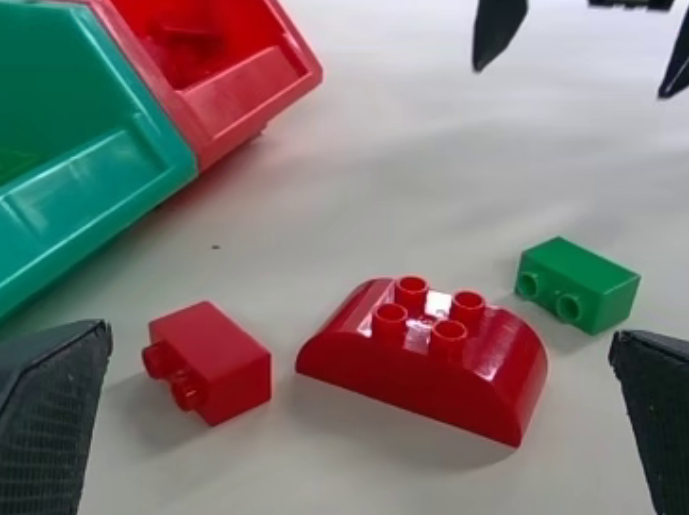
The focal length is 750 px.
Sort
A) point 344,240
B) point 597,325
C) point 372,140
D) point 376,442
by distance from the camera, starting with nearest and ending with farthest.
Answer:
point 376,442 < point 597,325 < point 344,240 < point 372,140

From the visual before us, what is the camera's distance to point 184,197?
30.6 centimetres

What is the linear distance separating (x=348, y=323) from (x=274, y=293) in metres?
0.047

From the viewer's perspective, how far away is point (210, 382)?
0.181m

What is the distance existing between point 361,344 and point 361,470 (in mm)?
35

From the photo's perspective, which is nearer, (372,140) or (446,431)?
(446,431)

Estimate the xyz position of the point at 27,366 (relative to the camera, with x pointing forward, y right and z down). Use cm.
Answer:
(7.6, -3.3, 1.1)

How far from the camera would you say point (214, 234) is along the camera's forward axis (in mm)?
278

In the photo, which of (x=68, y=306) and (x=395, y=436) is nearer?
(x=395, y=436)

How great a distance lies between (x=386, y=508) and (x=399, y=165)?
0.202 metres

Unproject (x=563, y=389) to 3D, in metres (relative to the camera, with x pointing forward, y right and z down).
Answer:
(0.203, 0.060, 0.036)

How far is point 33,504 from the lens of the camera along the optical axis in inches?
2.81

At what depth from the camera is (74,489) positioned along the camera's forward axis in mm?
84

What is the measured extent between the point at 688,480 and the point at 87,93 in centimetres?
23.2

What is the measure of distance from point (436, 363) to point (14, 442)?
13.2cm

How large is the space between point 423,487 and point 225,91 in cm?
18.9

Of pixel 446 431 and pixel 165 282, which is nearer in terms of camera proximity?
pixel 446 431

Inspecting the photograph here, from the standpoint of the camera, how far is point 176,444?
7.06 inches

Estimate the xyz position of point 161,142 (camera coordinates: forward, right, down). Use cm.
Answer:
(25.5, -6.3, -3.9)

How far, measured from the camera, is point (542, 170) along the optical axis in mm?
336

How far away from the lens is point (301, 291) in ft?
0.800

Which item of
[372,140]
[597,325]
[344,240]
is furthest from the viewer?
[372,140]

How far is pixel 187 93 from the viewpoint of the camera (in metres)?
0.280
